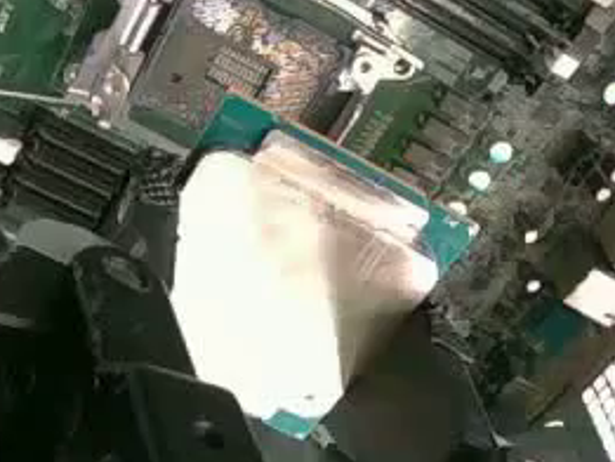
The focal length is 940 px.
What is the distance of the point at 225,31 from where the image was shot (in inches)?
12.24

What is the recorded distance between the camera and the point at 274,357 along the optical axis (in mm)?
151

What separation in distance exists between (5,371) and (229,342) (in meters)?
0.049

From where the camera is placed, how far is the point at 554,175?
1.140 ft

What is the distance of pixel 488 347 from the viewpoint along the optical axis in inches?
15.10

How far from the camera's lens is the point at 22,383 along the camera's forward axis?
10.7 cm

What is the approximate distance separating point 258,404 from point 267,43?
0.598ft

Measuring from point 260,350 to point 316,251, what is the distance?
0.018 m

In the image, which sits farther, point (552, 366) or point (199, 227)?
point (552, 366)

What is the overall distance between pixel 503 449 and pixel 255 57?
0.706ft

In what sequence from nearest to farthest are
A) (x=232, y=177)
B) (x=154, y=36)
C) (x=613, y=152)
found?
(x=232, y=177) → (x=154, y=36) → (x=613, y=152)

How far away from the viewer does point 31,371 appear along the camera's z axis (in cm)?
10.7

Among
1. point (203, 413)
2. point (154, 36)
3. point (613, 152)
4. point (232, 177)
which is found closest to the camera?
point (203, 413)

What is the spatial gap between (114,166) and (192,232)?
0.653ft

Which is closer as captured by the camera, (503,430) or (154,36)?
(154,36)

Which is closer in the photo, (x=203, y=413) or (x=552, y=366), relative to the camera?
(x=203, y=413)

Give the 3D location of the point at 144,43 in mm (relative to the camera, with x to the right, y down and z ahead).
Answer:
(-54, -61, 312)

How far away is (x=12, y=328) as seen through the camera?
0.335 ft

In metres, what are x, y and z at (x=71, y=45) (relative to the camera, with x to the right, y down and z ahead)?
(-0.079, -0.061, 0.314)

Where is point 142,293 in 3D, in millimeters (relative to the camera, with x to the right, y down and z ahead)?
(-20, 8, 111)

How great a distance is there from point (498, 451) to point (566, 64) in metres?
0.209

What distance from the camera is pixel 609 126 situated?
13.35 inches

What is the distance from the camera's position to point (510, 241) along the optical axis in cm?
36.0
